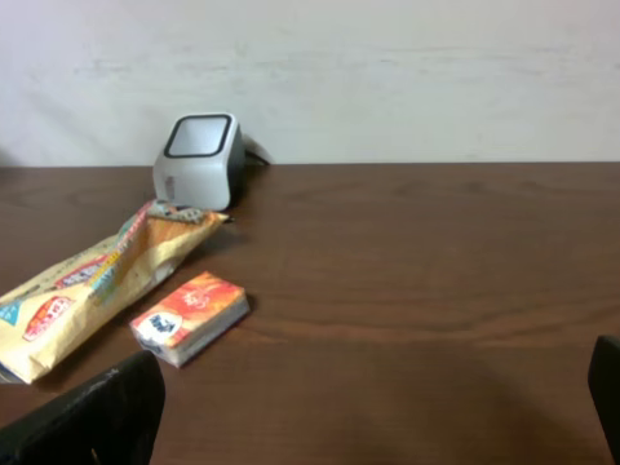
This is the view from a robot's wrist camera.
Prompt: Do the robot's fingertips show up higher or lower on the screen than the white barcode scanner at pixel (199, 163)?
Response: In the picture, the robot's fingertips appear lower than the white barcode scanner at pixel (199, 163).

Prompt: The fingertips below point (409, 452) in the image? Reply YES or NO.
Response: NO.

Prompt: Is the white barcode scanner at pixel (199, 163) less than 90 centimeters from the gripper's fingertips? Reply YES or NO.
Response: YES

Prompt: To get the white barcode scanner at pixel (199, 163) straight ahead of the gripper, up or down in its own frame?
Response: You'd move down.

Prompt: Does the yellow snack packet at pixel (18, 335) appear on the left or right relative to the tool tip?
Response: Looks like left.

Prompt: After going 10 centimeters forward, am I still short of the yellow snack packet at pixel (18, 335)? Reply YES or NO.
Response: YES

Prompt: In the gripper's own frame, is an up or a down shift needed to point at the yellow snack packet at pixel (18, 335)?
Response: Move the gripper down.

